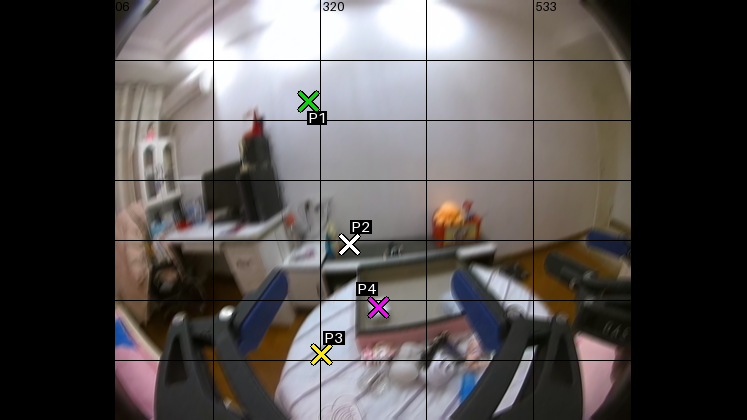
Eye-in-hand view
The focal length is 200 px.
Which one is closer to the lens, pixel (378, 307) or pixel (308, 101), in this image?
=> pixel (378, 307)
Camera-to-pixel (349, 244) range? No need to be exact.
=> 153 cm
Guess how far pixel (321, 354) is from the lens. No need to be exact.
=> 30 cm
